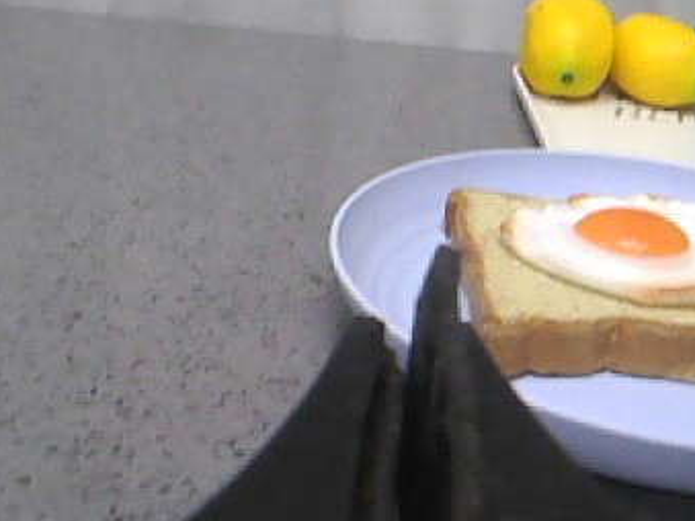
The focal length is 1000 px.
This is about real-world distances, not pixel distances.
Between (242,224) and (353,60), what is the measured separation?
0.32m

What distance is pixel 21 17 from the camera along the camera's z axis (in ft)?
2.48

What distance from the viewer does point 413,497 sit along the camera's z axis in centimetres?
10.8

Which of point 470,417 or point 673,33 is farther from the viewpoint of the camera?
point 673,33

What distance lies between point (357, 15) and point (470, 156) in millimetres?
376

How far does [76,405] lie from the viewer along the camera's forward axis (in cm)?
30.3

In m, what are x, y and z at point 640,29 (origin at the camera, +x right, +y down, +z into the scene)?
(0.192, -0.150, 0.636)

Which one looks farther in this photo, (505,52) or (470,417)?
(505,52)

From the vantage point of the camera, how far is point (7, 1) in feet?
2.56

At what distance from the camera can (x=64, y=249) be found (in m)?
0.40

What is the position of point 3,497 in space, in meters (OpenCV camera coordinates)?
(-0.085, 0.058, 0.265)

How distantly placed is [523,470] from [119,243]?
13.28 inches

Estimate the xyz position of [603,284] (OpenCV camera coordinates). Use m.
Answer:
(0.085, 0.008, 0.330)

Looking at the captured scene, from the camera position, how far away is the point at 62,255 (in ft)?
1.29

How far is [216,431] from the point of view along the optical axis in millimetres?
295

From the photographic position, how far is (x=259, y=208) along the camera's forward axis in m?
0.45

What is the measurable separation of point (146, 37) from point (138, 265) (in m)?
0.38

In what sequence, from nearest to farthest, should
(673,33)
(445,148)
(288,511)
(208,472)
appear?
(288,511) < (208,472) < (445,148) < (673,33)

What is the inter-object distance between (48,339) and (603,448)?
0.18 meters

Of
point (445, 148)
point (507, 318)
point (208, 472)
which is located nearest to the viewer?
point (208, 472)

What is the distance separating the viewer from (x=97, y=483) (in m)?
0.27

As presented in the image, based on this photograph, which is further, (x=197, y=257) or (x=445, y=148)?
(x=445, y=148)

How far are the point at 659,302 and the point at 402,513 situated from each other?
0.24 m
